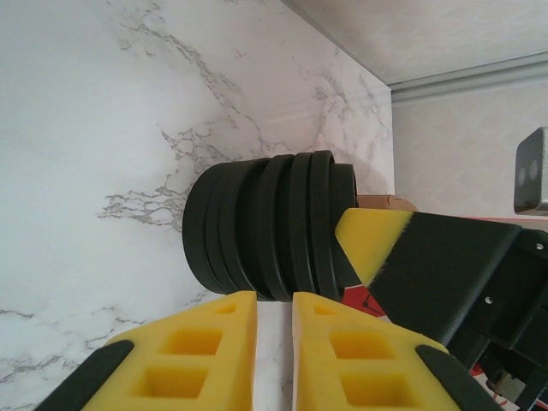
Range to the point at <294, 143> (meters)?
0.308 m.
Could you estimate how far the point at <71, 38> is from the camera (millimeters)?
146 mm.
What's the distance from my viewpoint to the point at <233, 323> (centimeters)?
7.2 cm.
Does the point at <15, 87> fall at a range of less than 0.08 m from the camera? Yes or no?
No.
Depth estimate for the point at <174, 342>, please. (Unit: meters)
0.069 m.
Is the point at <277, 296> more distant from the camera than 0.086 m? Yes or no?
Yes.
